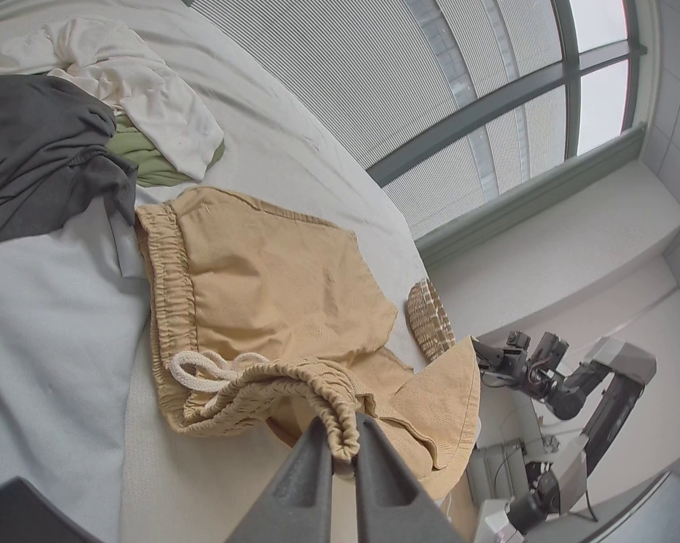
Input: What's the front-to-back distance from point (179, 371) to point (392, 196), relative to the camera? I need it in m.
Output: About 1.471 meters.
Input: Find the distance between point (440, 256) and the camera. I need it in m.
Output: About 2.006 meters.
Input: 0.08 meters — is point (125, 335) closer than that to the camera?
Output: No.
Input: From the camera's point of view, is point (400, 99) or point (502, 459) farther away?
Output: Point (502, 459).
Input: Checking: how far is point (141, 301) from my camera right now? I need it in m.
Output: About 0.142 meters.
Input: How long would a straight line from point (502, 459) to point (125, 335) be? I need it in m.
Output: About 2.741 meters.
